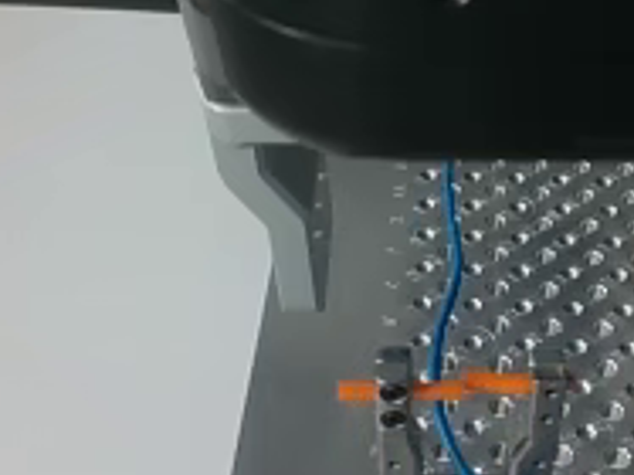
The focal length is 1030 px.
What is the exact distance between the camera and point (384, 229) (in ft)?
1.440

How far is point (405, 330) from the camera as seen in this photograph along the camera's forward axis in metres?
0.396

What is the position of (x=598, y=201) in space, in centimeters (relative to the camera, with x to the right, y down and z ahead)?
(12.4, -1.6, 44.6)

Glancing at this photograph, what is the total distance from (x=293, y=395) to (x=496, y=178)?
0.148 meters

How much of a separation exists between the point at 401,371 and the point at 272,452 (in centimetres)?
19.9

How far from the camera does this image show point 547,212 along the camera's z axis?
0.442 meters

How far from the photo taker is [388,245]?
432mm

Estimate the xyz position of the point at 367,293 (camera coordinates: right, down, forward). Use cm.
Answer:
(2.0, 2.2, 41.2)

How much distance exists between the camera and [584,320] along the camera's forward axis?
0.394 m

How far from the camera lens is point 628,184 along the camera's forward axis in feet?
1.485

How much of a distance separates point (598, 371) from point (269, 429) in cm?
12.4

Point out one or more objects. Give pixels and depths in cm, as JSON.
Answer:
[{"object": "clip", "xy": [398, 432], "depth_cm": 17.6}]

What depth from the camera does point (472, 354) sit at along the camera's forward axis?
0.385m

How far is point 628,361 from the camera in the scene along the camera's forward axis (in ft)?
1.240
